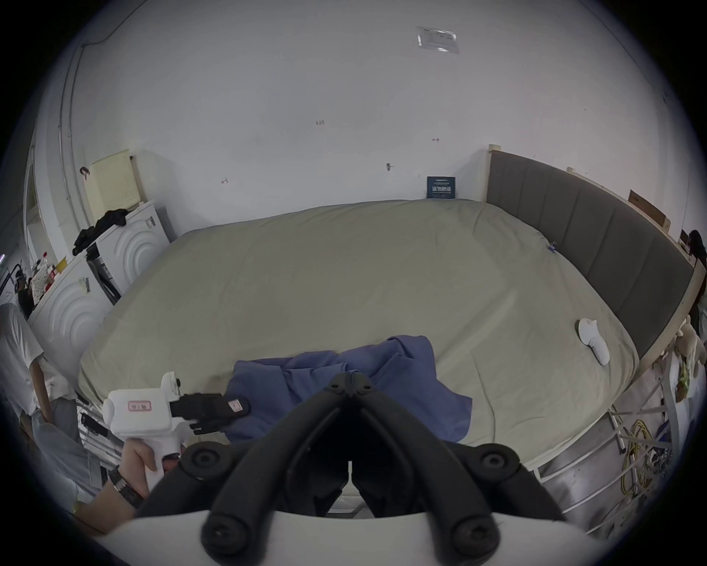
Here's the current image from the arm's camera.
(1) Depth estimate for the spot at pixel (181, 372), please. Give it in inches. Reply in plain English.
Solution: Relative to the camera, the spot at pixel (181, 372) sits at a depth of 13.5 inches.
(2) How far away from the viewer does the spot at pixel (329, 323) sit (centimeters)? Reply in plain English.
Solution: The z-distance from the camera to the spot at pixel (329, 323) is 43.8 centimeters.
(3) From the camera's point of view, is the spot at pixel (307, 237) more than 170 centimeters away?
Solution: No
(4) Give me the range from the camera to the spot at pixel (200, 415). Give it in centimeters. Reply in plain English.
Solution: The z-distance from the camera to the spot at pixel (200, 415) is 19.3 centimeters.
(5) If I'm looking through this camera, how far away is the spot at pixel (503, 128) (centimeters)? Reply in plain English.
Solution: Looking through the camera, the spot at pixel (503, 128) is about 79.7 centimeters away.
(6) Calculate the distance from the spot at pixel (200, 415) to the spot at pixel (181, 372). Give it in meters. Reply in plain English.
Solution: The straight-line distance between the spot at pixel (200, 415) and the spot at pixel (181, 372) is 0.244 meters.
